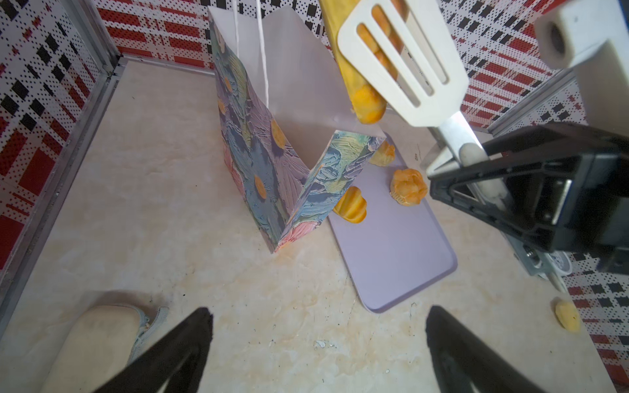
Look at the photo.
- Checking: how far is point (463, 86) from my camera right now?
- ~137mm
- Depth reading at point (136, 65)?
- ~497mm
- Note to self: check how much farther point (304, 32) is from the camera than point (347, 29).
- ~146mm
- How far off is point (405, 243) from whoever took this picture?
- ~497mm
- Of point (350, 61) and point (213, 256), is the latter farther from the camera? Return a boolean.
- true
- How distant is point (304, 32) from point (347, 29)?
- ~179mm
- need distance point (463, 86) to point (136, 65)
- ~653mm
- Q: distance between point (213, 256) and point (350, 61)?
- ~363mm
